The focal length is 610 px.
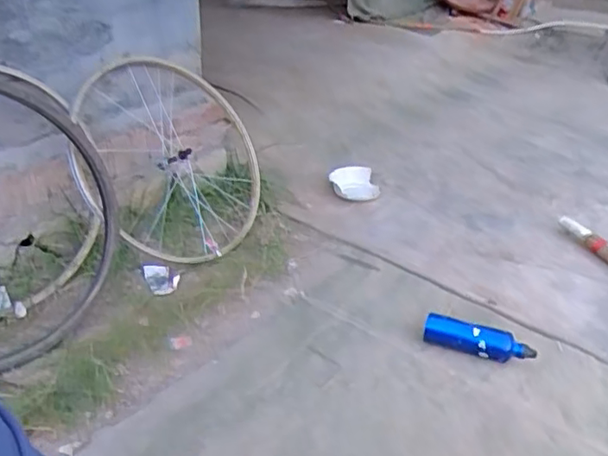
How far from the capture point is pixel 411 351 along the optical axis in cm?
142.8

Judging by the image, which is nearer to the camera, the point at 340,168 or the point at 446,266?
the point at 446,266

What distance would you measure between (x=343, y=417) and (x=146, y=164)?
916mm

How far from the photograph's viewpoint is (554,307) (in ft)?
4.994

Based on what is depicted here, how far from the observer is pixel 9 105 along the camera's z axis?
56.15 inches

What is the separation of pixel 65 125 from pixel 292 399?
85.8cm

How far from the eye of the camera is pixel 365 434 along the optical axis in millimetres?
1227

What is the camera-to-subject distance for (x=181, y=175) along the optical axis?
1780 millimetres

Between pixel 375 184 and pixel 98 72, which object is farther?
pixel 375 184

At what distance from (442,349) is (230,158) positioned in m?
0.976

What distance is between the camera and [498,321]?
4.838 feet

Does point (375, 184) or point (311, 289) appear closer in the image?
point (311, 289)

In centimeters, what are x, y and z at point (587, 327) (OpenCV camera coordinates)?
(67.6, 23.8, 146.0)

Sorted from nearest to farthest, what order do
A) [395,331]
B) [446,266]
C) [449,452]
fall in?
[449,452] < [395,331] < [446,266]

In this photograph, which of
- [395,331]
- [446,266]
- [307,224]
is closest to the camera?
[395,331]

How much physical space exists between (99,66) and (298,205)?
0.731 m

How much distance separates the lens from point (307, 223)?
6.225 feet

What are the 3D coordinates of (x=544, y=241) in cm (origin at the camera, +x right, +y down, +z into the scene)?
(69.5, 3.9, 176.9)

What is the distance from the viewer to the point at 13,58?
4.843 ft

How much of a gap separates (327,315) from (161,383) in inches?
16.46

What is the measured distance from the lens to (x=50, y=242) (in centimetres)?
160.8

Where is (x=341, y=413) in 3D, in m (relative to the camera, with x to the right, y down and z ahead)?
(0.078, 0.384, 1.269)

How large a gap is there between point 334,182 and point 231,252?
17.61 inches
